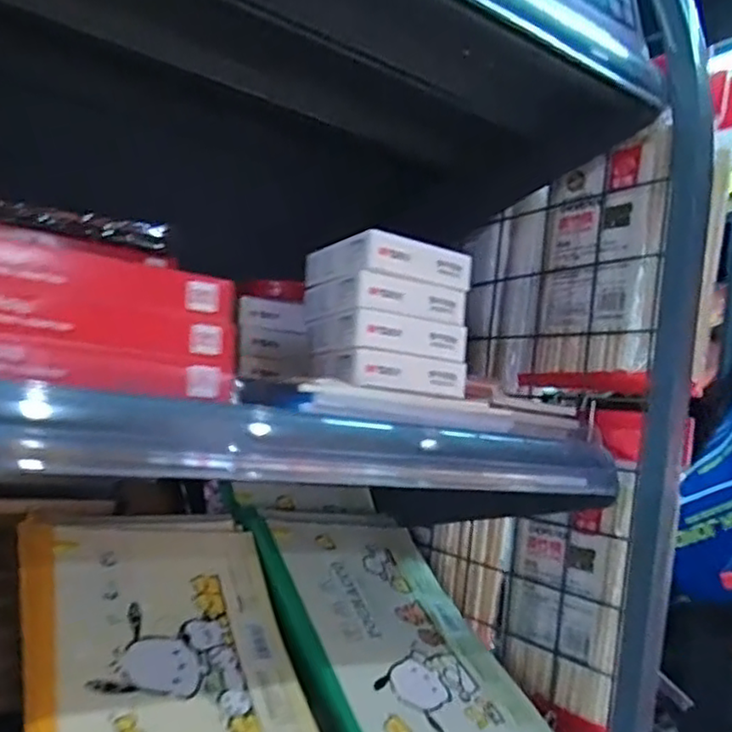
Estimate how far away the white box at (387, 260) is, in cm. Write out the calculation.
Opposite edges: (306, 258), (471, 262)
Actual size ≈ 11.8 cm
Size in pixels = √((471 - 306)² + (262 - 258)²) = 165 px
Focal length ≈ 680 px
Distance from the camera = focal length · actual size / size in pixels = 680 · 11.8 / 165 = 48.6 cm
